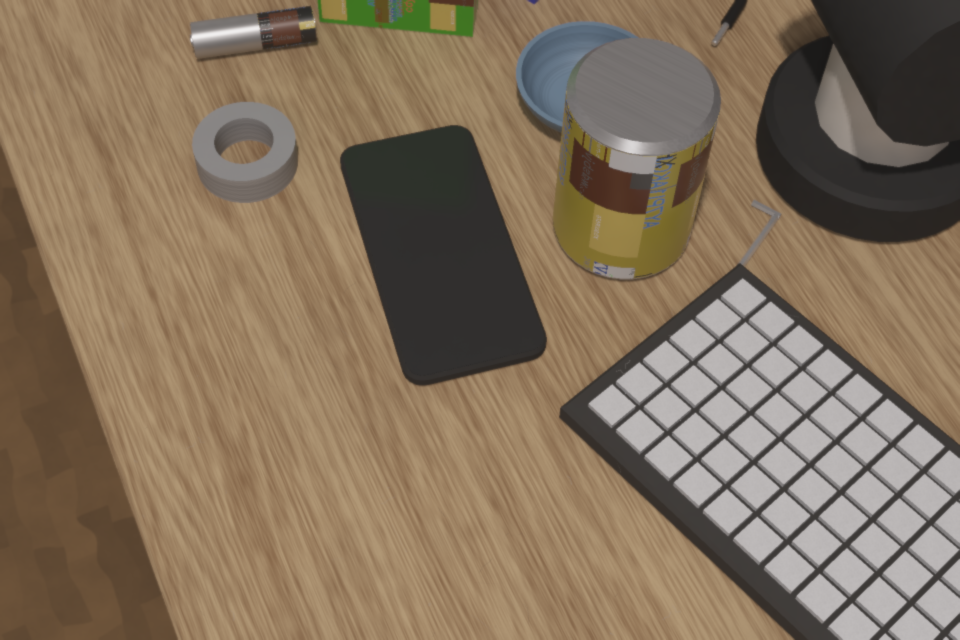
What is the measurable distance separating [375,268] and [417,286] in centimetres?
2.5

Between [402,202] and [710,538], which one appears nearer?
[710,538]

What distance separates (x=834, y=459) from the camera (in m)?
0.705

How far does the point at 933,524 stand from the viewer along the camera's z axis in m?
0.691

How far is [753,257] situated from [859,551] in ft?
0.589

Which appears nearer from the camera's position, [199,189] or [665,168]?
[665,168]

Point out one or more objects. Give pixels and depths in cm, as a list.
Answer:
- phone (441, 255): 77.5 cm
- battery (253, 32): 84.5 cm

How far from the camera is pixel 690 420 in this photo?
71.5 cm

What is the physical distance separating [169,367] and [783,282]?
1.051 ft

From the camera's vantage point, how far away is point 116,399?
0.733 metres

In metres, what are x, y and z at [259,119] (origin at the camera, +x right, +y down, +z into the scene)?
(-0.120, -0.109, 0.808)

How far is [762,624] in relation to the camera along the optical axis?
67.7 cm

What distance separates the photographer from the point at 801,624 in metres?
0.663

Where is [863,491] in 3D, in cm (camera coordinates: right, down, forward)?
(18.0, 8.0, 69.6)

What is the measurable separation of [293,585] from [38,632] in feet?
3.452

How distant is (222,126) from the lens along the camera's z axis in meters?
0.805

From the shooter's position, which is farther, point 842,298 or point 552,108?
point 552,108

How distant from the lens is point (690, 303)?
0.757 meters
